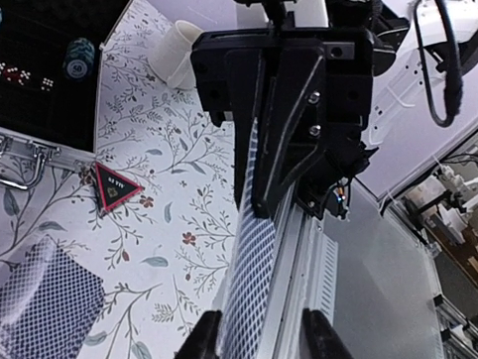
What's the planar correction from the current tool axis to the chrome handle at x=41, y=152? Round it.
Left by 20 cm and down by 3 cm.
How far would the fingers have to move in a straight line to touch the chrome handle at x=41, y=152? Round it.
27 cm.
